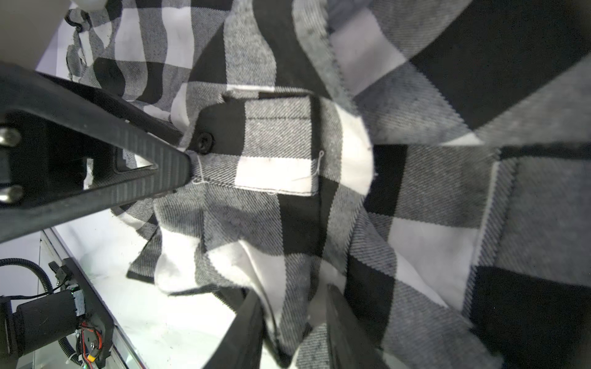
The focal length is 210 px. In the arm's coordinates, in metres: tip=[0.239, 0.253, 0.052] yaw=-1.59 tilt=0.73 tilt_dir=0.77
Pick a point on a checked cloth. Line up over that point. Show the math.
Checked cloth: at (392, 176)
Where the gripper would land: (290, 298)
Gap right in the picture ~ 0.040 m
Gap up in the picture ~ 0.052 m
Picture right, in the arm's axes = (cos(yaw), sin(yaw)) = (cos(-1.59), sin(-1.59)) = (-0.019, -1.000)
Picture up, in the arm's axes = (-sin(yaw), cos(yaw)) = (1.000, -0.019)
Move = gap right * picture right + gap up * picture up = 0.040 * (-0.019, -1.000) + 0.052 * (1.000, -0.019) = (0.051, -0.041) m
New position = tip + move = (0.239, 0.253) + (0.051, -0.041) = (0.290, 0.212) m
Length of the move = sqrt(0.051**2 + (-0.041)**2) = 0.065 m
Already lined up (within 0.02 m)? 0.065 >= 0.02, so no
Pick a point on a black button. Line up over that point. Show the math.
Black button: at (204, 140)
Where the gripper would land: (290, 298)
Gap right in the picture ~ -0.048 m
Gap up in the picture ~ 0.070 m
Picture right, in the arm's axes = (cos(yaw), sin(yaw)) = (cos(-1.59), sin(-1.59)) = (-0.019, -1.000)
Picture up, in the arm's axes = (-sin(yaw), cos(yaw)) = (1.000, -0.019)
Move = gap right * picture right + gap up * picture up = -0.048 * (-0.019, -1.000) + 0.070 * (1.000, -0.019) = (0.071, 0.047) m
New position = tip + move = (0.239, 0.253) + (0.071, 0.047) = (0.310, 0.300) m
Length of the move = sqrt(0.071**2 + 0.047**2) = 0.085 m
Already lined up (within 0.02 m)? 0.085 >= 0.02, so no
